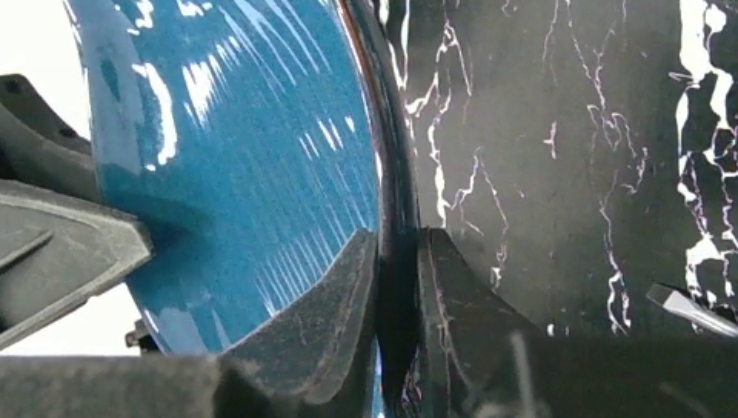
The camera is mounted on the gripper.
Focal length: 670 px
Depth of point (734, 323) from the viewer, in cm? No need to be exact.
22 centimetres
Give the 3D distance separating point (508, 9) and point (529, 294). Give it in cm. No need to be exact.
13 centimetres
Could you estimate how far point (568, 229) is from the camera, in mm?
283 millimetres
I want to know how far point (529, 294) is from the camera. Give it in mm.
319 millimetres
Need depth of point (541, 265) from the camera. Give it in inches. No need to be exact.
12 inches
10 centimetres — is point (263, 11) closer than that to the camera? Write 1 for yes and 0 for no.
0
